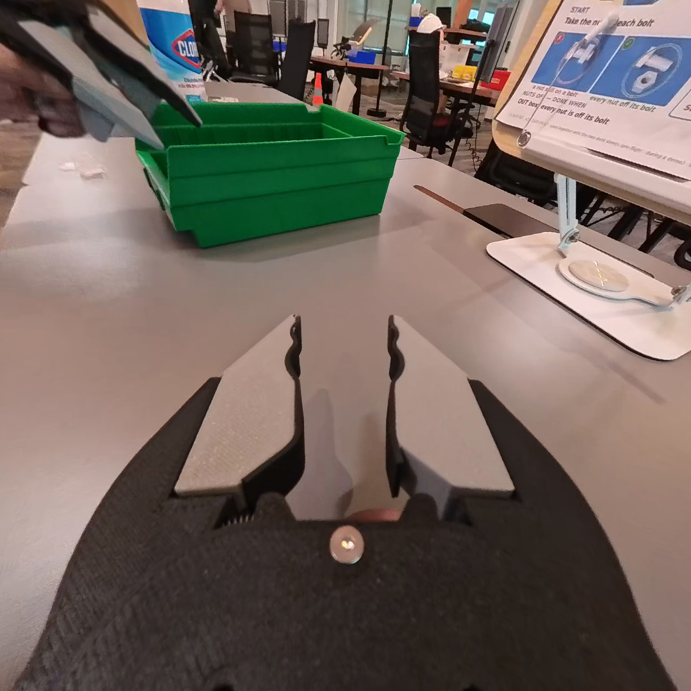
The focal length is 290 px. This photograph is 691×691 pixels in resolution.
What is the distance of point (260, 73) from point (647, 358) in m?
5.116

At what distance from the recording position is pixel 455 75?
2.484m

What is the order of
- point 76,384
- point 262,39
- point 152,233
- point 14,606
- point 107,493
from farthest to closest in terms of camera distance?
point 262,39 > point 152,233 > point 76,384 > point 14,606 > point 107,493

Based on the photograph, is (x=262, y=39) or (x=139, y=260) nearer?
(x=139, y=260)

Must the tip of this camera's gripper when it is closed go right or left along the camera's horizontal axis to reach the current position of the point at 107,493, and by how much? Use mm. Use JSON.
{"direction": "left", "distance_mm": 50}

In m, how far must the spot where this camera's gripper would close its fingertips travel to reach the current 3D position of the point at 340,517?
0.108

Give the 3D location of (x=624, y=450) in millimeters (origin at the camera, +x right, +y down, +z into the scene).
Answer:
(191, 72, 199)

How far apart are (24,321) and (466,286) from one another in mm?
407

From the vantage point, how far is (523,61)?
11.63 inches

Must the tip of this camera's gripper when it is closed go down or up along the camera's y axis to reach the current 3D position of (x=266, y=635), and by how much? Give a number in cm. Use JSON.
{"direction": "down", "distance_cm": 5.5}

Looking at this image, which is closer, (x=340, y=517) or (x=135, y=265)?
(x=340, y=517)

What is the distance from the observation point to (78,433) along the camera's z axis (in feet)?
0.576

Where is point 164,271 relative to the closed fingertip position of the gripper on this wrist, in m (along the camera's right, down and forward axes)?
(-0.184, -0.061, 0.143)

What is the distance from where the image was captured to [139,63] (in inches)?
10.13

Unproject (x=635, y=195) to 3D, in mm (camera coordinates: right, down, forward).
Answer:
(228, -118, 228)

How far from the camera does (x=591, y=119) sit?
9.82 inches

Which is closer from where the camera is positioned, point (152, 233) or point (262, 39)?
point (152, 233)

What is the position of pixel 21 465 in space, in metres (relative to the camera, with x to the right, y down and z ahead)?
(-0.180, 0.067, 0.161)

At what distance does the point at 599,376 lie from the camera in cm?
24.6

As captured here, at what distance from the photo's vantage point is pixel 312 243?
36.3 cm

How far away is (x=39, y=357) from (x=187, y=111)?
25.4 centimetres

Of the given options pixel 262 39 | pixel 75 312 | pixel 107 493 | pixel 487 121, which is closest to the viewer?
pixel 107 493

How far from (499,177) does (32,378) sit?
248.3cm

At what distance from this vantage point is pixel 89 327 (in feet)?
0.771

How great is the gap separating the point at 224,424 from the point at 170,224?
387 millimetres

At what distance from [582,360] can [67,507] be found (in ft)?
1.236

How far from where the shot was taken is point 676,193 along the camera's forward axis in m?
0.200
